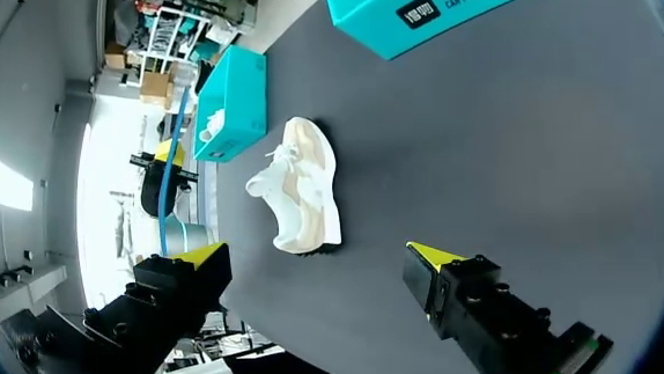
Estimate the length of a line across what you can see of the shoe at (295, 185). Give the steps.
Physical span: about 16.6 cm
Endpoints: (245, 189), (332, 183)
Apparent span = sqrt((332 - 245)^2 + (189 - 183)^2) = 87 px
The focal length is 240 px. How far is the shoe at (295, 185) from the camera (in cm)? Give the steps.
Depth = focal length * physical span / apparent span = 240 * 16.6 / 87 = 45.8 cm
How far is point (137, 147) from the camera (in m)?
3.681
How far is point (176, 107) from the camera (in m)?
2.575
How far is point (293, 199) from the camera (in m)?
0.419
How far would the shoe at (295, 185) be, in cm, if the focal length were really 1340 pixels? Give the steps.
Depth = focal length * physical span / apparent span = 1340 * 16.6 / 87 = 255.7 cm
